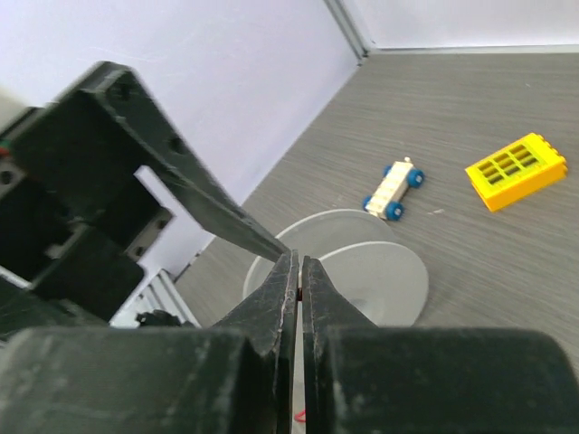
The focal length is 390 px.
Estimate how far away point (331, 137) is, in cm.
82.2
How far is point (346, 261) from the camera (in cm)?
37.1
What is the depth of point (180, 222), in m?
0.883
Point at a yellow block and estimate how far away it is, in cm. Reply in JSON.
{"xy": [525, 166], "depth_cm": 49.1}
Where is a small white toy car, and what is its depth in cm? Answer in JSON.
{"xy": [403, 176], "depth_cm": 60.0}
